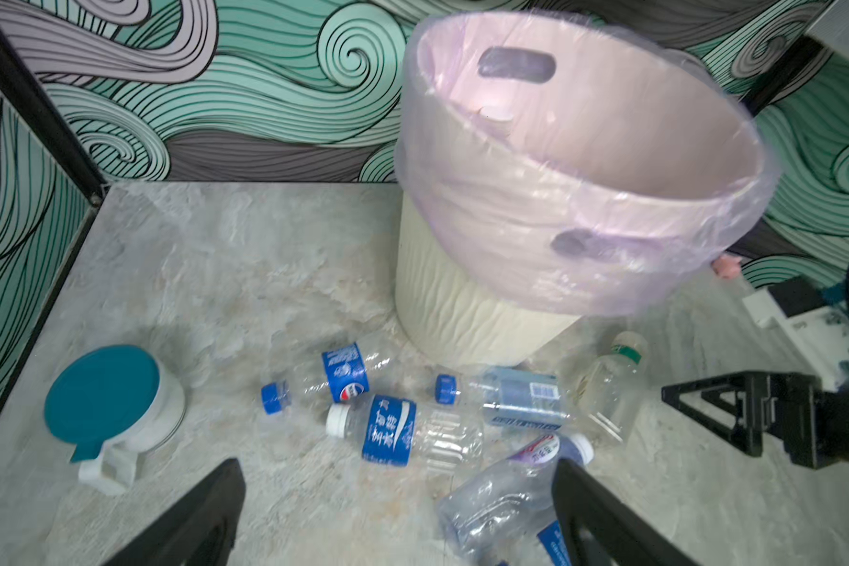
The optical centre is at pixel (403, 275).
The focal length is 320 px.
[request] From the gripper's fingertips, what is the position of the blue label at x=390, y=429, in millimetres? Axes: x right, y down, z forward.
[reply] (-6, 81, 225)
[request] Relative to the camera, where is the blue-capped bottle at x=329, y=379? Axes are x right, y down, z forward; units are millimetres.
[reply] (-73, 93, 346)
